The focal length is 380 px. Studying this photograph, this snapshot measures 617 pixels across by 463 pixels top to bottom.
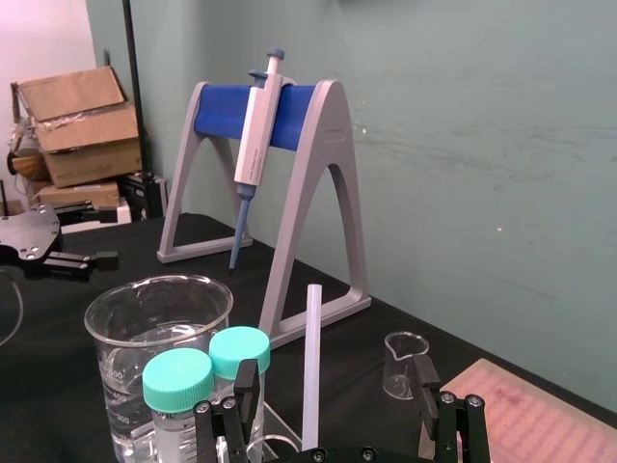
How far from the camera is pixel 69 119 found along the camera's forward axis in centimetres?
155.7

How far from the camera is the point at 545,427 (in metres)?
0.253

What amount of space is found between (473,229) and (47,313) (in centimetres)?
65.6

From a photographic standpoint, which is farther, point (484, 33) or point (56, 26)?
point (56, 26)

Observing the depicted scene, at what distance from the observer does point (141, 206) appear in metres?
1.698

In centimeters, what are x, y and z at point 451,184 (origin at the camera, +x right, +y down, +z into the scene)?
(25.4, -9.6, 69.0)

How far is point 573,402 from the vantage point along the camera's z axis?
337 mm

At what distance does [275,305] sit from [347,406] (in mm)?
120

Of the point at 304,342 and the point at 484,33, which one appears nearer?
the point at 304,342

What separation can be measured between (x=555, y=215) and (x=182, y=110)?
1.355 metres

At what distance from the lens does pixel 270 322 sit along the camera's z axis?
39.4 centimetres

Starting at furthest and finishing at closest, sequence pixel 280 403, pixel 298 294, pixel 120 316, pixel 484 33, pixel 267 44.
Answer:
pixel 267 44, pixel 484 33, pixel 298 294, pixel 280 403, pixel 120 316

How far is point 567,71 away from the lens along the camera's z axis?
1.715ft

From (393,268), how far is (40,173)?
6.308 ft

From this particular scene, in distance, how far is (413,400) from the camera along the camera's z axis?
0.344 m

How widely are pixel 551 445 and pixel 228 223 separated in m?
1.269

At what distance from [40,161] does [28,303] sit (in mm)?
1771

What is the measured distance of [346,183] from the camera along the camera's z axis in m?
0.413

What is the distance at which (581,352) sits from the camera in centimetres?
58.2

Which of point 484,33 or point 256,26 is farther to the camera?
point 256,26

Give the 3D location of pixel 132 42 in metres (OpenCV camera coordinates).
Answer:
(-0.476, -0.516, 0.997)

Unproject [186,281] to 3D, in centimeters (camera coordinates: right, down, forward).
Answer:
(-9.8, 3.4, 29.6)

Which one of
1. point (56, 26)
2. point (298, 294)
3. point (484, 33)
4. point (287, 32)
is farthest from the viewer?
point (56, 26)
